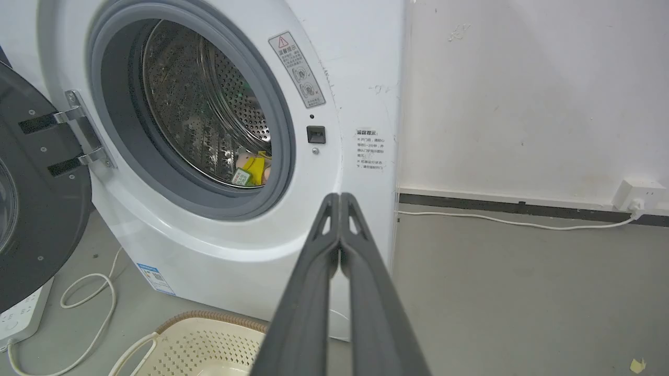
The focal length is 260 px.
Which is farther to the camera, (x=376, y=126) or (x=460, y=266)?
(x=460, y=266)

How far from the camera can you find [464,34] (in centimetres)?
63.8

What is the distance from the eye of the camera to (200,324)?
1.591ft

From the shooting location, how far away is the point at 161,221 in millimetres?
505

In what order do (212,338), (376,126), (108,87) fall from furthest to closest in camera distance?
(212,338) > (108,87) > (376,126)

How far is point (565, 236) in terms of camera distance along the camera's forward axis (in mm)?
735

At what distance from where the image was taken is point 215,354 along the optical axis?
0.526m

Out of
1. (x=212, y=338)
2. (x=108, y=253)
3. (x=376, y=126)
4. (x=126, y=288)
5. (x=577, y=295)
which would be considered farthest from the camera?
(x=108, y=253)

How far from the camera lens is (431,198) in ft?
2.927

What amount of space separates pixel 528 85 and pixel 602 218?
48.6cm

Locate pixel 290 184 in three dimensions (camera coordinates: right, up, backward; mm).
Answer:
(-61, 1, -369)

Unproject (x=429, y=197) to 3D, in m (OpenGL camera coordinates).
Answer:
(0.335, -0.042, -0.890)

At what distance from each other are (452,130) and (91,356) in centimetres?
110.5

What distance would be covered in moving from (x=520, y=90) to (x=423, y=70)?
0.258 meters

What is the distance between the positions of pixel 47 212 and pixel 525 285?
997 millimetres

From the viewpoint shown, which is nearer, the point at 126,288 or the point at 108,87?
the point at 108,87

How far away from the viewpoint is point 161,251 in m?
0.544

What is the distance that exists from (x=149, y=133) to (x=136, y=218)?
6.63 inches

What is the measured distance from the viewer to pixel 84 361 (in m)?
0.559

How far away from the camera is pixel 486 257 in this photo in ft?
2.325

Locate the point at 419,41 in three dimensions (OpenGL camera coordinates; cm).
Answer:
(23.0, 38.2, -67.6)

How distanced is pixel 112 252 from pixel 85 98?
2.268ft

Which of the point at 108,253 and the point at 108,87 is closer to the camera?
the point at 108,87
